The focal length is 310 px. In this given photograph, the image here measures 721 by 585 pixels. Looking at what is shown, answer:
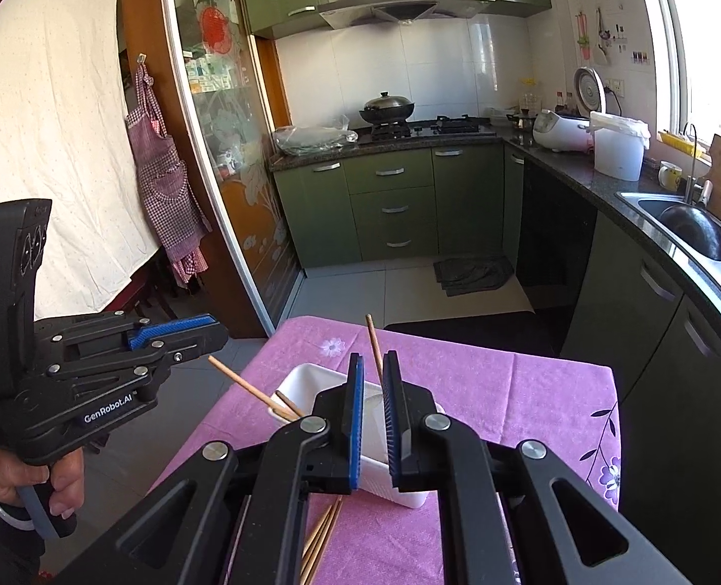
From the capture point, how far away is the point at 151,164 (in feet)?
3.17

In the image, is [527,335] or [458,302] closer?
[527,335]

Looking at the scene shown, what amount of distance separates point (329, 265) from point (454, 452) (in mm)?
1933

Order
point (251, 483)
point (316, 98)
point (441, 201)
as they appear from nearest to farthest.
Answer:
point (251, 483) → point (441, 201) → point (316, 98)

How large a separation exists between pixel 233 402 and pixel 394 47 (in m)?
2.10

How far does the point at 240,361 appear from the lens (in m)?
1.53

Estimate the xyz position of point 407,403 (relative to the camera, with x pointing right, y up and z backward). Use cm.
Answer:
(1.4, -3.4, -8.9)

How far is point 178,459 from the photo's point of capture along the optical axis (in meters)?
0.37

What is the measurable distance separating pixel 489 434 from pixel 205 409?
137.9 centimetres

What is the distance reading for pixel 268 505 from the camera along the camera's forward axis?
0.05 meters

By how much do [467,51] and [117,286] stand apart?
2.30 m

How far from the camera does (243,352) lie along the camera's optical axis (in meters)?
1.58

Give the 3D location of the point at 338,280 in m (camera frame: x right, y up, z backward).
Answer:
(-0.139, 0.075, -1.970)

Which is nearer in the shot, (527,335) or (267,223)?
(527,335)

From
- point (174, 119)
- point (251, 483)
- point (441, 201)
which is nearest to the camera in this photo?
point (251, 483)

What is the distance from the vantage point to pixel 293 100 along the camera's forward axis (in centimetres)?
179.5

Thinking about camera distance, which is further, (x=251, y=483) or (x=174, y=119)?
(x=174, y=119)

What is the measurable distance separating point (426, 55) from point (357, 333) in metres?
1.94

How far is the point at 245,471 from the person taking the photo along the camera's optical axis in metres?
0.07

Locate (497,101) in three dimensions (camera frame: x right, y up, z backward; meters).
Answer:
(0.918, 1.285, -1.662)

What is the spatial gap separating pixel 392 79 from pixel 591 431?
208.9 centimetres

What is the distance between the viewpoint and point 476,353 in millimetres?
446

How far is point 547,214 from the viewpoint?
3.415 ft
